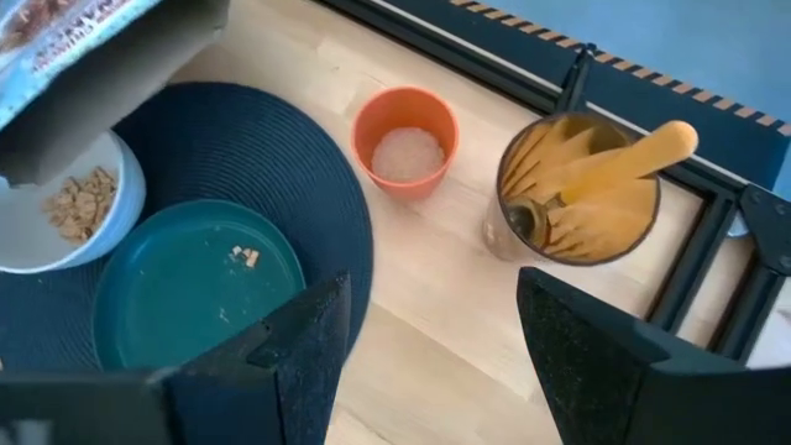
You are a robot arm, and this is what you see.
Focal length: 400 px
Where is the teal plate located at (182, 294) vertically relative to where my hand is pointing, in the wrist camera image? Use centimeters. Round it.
Roughly 15 centimeters down.

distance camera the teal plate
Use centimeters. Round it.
39 centimeters, roughly.

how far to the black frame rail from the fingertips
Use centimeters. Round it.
Something like 39 centimeters.

